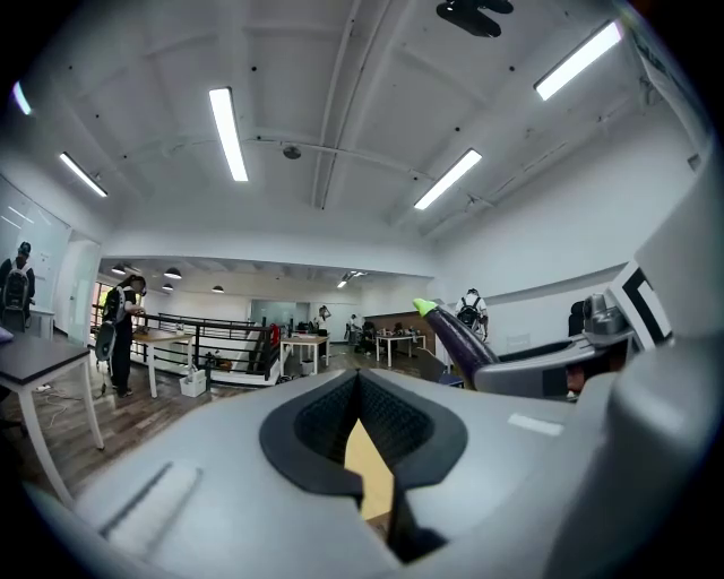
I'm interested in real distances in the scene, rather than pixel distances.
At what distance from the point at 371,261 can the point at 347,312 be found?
140.15 inches

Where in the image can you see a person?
(121,334)

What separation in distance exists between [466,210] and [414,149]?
1.666 meters

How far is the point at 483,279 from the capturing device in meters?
3.104

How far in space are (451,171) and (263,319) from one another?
687.1cm

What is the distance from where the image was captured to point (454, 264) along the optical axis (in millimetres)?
3810

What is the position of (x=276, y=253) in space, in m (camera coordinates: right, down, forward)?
(-1.609, -0.651, 3.108)

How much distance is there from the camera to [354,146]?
7.062ft

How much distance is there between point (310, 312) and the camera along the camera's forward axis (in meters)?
6.306

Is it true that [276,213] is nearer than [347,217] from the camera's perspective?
Yes

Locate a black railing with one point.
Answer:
(215, 338)

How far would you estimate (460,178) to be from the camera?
100.59 inches

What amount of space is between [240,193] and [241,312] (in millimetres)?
4452

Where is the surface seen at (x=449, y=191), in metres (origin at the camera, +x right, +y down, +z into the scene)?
(1.798, -1.904, 2.903)

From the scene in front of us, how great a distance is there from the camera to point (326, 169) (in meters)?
2.678

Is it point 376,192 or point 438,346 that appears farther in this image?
point 438,346

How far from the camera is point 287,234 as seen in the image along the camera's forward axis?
326.2 cm

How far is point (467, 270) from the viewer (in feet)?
11.351

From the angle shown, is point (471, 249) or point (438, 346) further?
point (438, 346)
